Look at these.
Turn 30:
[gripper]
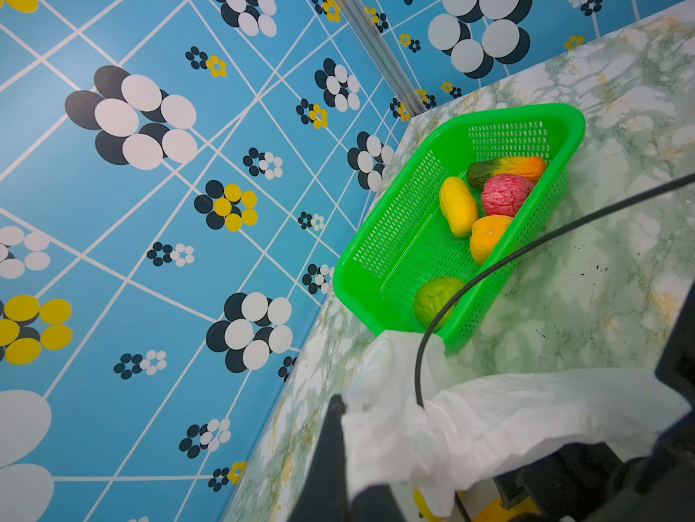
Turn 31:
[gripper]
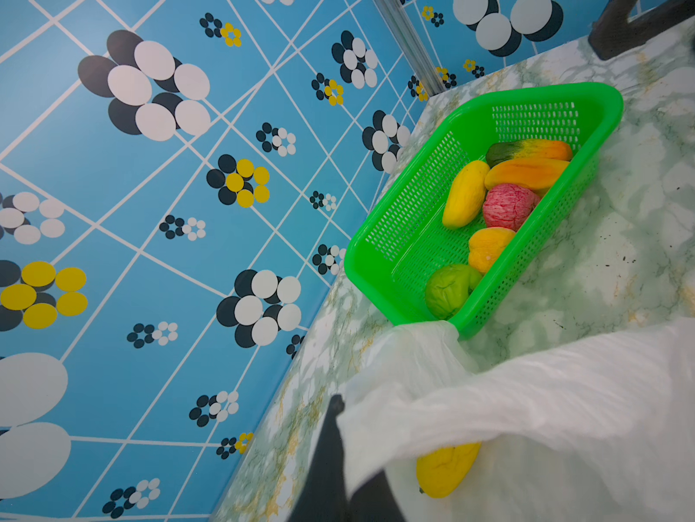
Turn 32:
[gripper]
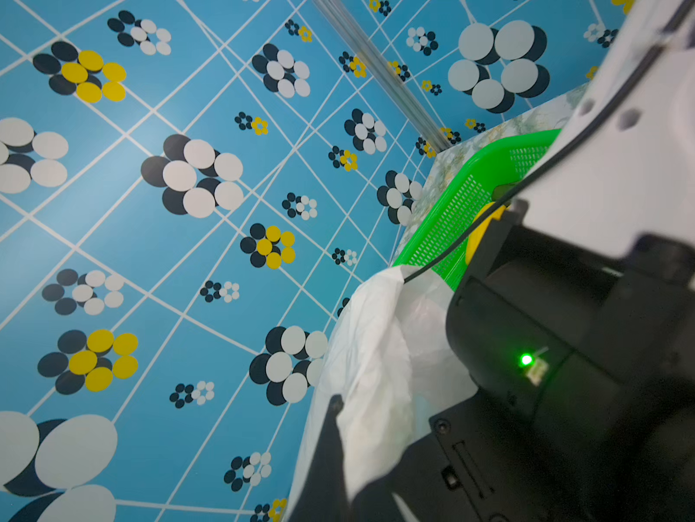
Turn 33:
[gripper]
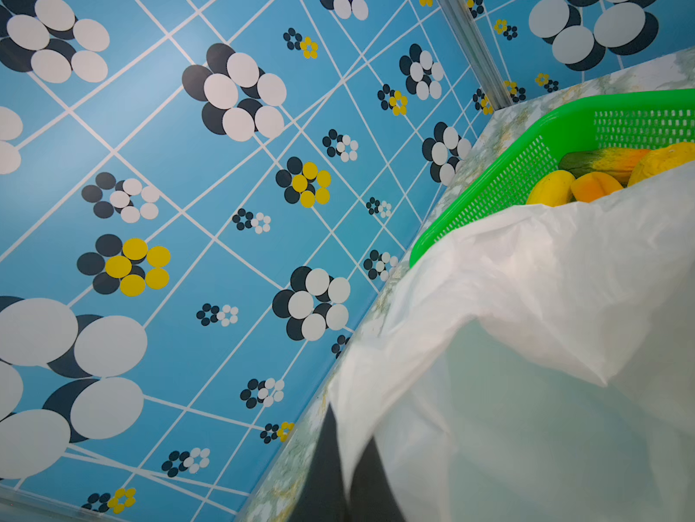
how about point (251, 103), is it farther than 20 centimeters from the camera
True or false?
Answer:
True.
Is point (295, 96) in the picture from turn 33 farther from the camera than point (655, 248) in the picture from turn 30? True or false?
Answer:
True.
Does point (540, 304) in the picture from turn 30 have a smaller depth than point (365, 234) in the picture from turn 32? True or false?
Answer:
True.
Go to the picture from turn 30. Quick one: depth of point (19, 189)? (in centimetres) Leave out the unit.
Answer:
38.8
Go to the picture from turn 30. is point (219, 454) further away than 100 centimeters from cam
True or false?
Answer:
False.
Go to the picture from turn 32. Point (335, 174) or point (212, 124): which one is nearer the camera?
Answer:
point (212, 124)
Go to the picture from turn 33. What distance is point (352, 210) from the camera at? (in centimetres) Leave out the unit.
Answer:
64.8
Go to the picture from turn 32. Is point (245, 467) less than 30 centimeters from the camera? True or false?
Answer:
False.
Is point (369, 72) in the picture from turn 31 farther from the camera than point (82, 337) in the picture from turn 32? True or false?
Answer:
True.
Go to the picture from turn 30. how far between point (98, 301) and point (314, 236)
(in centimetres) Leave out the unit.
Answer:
40.2
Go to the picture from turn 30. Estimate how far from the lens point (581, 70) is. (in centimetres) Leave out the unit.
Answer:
50.3
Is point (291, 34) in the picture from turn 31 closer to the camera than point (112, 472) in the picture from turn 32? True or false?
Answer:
False.
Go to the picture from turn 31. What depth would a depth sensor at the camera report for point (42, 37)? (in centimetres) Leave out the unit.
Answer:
37.3
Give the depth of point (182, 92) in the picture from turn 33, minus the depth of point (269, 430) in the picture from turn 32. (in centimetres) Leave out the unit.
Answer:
-13.3
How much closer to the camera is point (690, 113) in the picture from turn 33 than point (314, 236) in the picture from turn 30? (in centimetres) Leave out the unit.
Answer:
34.9
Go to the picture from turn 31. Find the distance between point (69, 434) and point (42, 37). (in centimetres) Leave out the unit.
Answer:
52.3
